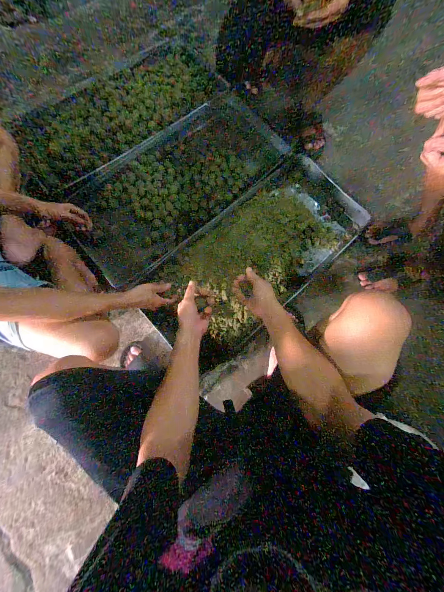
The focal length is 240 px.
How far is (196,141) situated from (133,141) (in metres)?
0.23

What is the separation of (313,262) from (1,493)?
117.4 cm

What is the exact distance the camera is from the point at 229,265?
799 millimetres

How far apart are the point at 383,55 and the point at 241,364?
3.462ft

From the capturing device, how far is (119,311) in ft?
2.58

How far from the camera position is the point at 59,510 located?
0.67 m

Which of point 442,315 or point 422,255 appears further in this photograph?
point 422,255

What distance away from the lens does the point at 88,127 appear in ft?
2.85

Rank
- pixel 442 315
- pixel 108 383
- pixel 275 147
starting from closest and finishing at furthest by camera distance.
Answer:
pixel 108 383, pixel 442 315, pixel 275 147

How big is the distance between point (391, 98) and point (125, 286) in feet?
3.44

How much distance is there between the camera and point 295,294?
794 millimetres

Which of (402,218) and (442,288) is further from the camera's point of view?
(402,218)

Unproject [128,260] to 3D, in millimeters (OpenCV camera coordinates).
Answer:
(-308, -119, 795)

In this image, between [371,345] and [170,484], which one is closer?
[170,484]

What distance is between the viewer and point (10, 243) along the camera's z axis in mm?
691

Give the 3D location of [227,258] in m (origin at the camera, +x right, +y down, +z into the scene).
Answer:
(0.020, -0.126, 0.808)

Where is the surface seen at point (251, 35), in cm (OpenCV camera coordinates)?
(9.9, -87.8, 81.2)

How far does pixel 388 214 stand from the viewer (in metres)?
0.88

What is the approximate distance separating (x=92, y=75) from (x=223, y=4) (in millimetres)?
528

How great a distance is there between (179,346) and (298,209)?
68.4cm

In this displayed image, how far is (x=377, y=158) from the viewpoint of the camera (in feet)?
2.84

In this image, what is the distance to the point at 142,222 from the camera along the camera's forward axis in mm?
841

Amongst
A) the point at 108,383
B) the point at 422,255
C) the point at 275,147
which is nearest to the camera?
the point at 108,383
